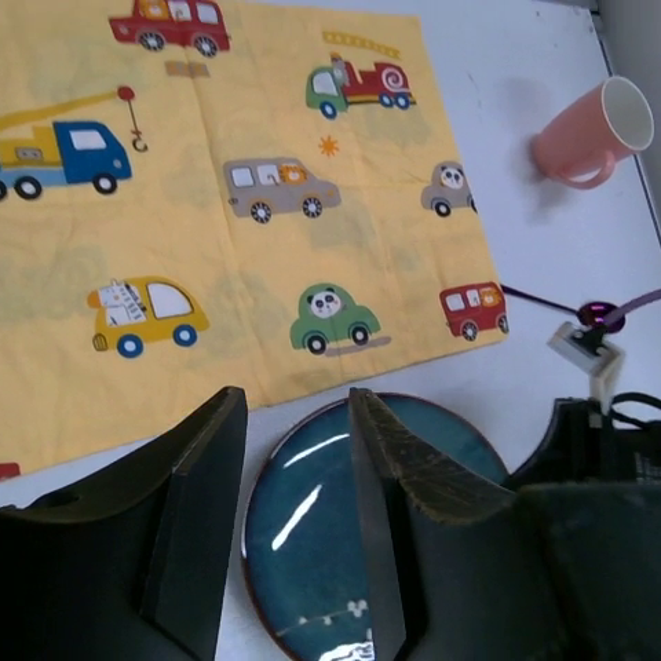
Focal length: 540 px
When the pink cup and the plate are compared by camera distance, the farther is the pink cup.
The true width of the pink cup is 8 cm.
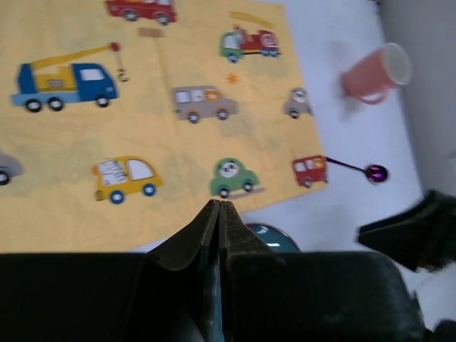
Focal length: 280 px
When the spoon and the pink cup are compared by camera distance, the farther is the spoon.
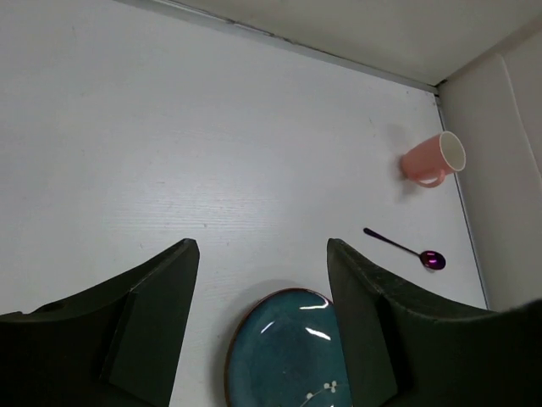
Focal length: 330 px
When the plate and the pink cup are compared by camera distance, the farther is the pink cup.
